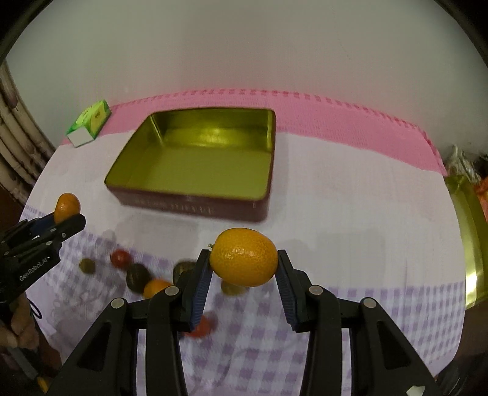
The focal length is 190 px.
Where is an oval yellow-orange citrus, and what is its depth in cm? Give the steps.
Position in the image: (244, 257)
Endpoints: (211, 250), (277, 264)
Size in pixels = √((277 − 211)² + (264 − 250)²) = 67 px
True size ≈ 3.9 cm
Distance from the camera = focal length × true size / size in pixels = 190 × 3.9 / 67 = 11.1 cm
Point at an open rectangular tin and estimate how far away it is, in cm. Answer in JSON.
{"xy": [195, 207], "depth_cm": 21.9}
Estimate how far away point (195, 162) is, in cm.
28.6
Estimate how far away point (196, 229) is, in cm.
22.8
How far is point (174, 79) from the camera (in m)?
0.388
